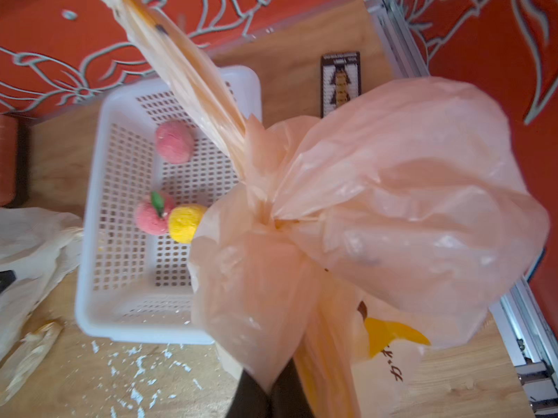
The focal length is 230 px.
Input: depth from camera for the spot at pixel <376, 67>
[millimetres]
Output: 425 millimetres
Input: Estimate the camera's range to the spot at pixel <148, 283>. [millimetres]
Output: 395 millimetres
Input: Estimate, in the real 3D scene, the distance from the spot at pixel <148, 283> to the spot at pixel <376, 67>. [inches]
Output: 21.2 inches
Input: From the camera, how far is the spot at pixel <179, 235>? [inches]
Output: 13.9 inches
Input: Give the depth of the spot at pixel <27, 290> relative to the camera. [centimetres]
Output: 40.5 centimetres
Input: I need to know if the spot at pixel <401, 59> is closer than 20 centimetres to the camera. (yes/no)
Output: No
